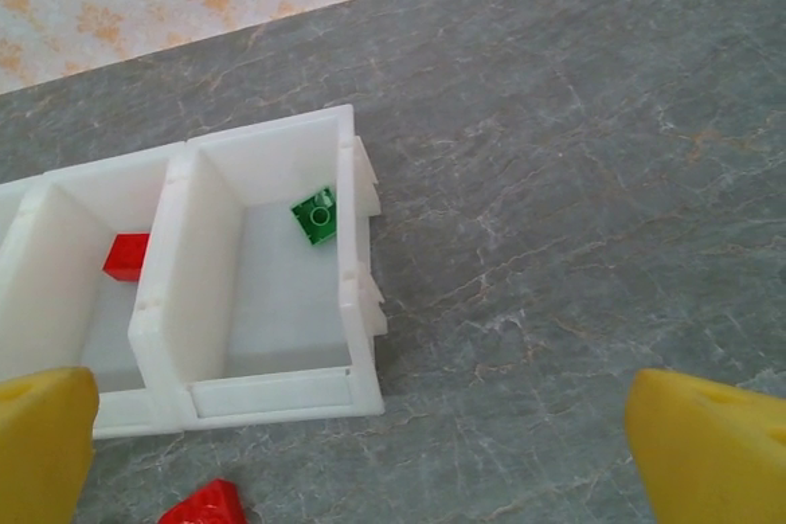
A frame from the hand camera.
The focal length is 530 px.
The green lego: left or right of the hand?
left
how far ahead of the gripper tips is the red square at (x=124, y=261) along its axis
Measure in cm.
25.7 centimetres
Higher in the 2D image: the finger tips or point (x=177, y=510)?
the finger tips
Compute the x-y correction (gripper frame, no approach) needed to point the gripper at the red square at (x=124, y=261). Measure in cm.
left by 17.5 centimetres / down by 13.8 centimetres
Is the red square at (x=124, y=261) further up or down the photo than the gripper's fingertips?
up
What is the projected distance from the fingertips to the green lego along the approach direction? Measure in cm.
25.5 centimetres
